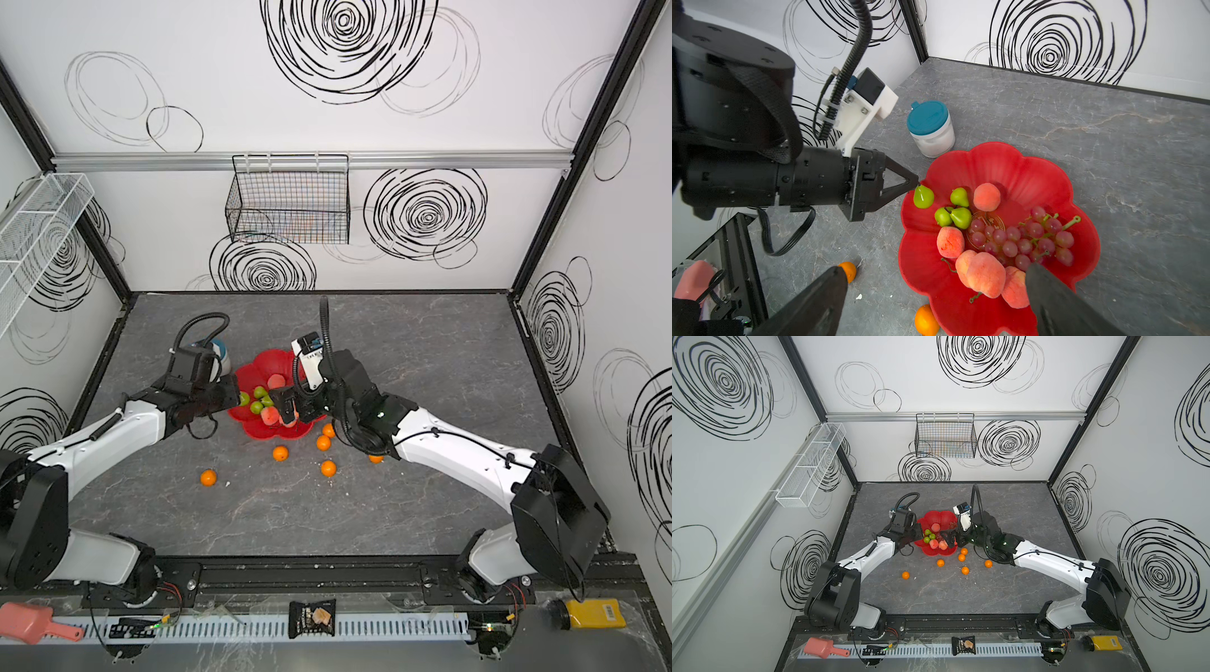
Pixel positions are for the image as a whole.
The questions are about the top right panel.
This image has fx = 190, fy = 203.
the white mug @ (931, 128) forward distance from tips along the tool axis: 277 mm
